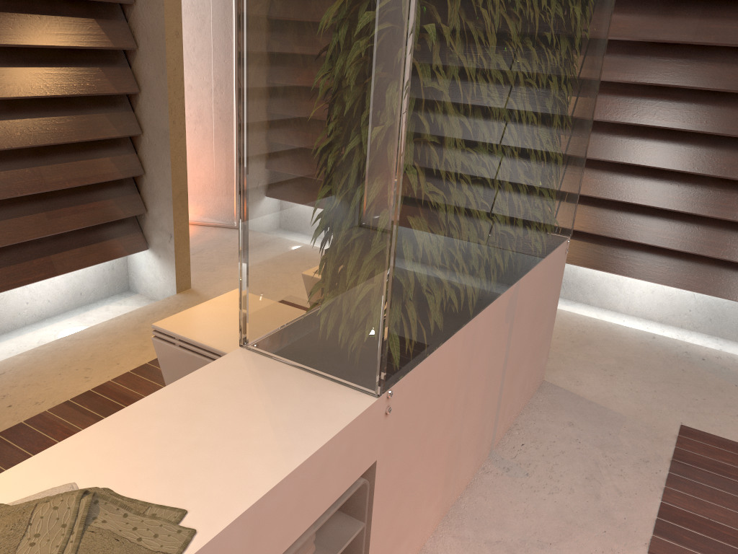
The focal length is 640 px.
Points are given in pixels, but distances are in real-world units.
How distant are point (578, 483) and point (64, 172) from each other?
92.9 inches

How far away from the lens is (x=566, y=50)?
5.79ft

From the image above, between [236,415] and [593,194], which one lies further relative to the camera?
[593,194]

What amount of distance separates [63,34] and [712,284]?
312 centimetres

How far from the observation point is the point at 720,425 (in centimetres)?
237

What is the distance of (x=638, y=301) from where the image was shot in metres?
3.47

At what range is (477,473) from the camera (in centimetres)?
201

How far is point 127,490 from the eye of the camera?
3.10ft

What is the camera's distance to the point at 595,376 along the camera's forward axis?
2.66 metres

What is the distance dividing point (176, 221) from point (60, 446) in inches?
85.2

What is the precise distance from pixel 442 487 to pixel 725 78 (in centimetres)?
231

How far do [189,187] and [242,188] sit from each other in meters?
3.15

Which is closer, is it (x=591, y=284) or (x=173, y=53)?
(x=173, y=53)

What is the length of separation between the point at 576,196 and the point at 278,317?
55.9 inches

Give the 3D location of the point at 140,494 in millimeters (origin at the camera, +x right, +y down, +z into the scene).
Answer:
(-335, 319, 939)

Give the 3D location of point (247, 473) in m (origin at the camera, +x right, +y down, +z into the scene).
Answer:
(-0.19, 0.31, 1.00)

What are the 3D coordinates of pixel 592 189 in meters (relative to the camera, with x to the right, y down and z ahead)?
(1.14, -0.45, 3.28)

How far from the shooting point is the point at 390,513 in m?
1.43

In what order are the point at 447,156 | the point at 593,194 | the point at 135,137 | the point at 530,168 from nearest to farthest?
1. the point at 447,156
2. the point at 530,168
3. the point at 135,137
4. the point at 593,194

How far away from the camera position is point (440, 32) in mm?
1092

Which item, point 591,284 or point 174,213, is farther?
point 591,284

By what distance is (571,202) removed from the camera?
89.1 inches

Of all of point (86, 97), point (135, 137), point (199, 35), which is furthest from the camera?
point (199, 35)
